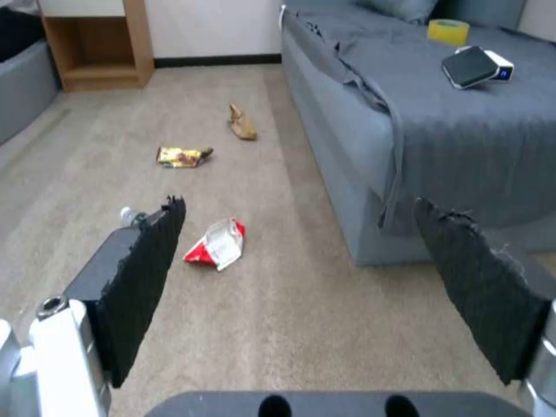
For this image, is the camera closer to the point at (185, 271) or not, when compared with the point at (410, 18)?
yes
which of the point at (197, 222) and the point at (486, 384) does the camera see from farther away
Between the point at (197, 222) and the point at (486, 384), the more distant from the lens is the point at (197, 222).
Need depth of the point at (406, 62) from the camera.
Measured from the camera, the point at (406, 62) is 71.3 centimetres away.
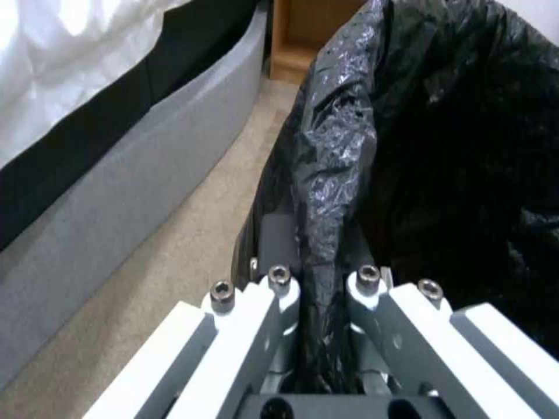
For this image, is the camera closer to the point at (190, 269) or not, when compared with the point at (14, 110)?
no
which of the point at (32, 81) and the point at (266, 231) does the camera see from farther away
Between the point at (32, 81) and the point at (266, 231), the more distant from the lens is the point at (32, 81).
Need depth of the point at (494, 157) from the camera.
Measured from the camera, the point at (494, 157) is 18.9 centimetres away.
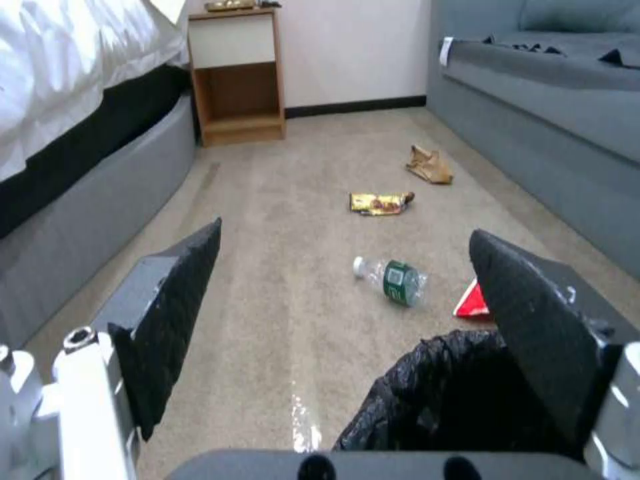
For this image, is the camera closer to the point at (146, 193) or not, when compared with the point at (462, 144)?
yes
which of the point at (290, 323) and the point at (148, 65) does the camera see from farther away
Between the point at (290, 323) and the point at (148, 65), the more distant from the lens is the point at (148, 65).
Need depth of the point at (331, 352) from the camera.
Measured from the camera, the point at (331, 352) is 61.2 centimetres away.
